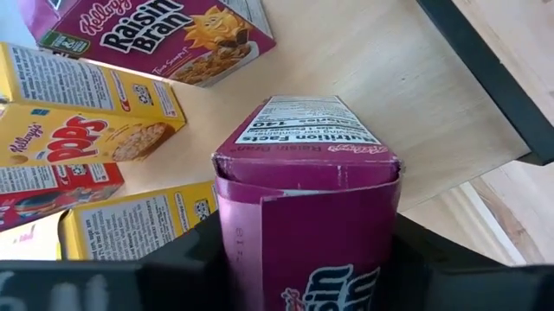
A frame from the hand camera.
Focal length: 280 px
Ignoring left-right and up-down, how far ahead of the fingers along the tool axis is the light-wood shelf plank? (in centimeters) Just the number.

8.2

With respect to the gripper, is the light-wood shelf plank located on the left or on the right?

right

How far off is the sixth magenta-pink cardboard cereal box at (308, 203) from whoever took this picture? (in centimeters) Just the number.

5.3

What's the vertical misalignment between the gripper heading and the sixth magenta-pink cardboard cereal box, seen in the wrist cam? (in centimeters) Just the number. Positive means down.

-2.9

